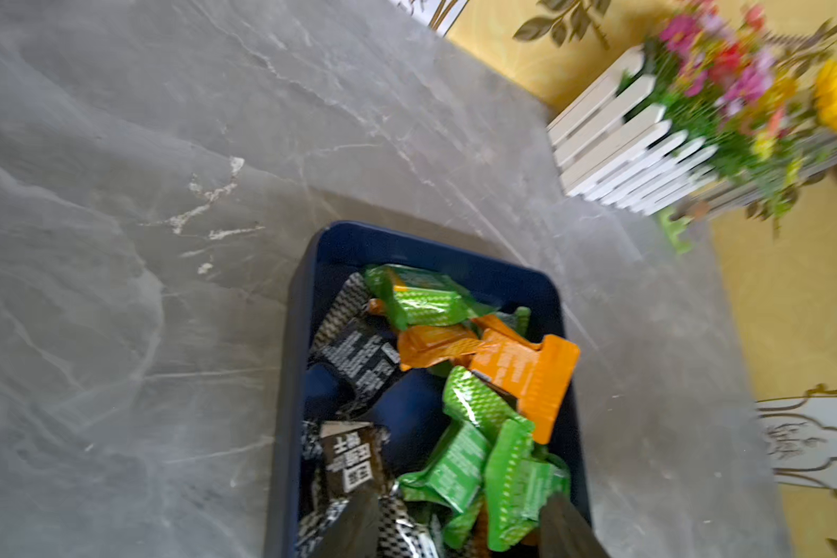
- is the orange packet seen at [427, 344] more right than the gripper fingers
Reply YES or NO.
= NO
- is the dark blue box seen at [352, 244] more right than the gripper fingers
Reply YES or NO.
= NO
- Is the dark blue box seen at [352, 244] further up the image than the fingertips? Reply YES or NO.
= YES
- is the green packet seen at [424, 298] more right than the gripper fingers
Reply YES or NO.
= NO
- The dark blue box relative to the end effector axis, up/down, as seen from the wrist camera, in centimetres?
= up: 2.4
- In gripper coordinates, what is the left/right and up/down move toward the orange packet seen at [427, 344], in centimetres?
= left: 1.6 / down: 2.9
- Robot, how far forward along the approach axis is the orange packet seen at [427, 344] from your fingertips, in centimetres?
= 12.5
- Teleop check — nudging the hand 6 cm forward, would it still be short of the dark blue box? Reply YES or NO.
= YES
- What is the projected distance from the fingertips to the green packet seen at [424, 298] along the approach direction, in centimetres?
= 14.4
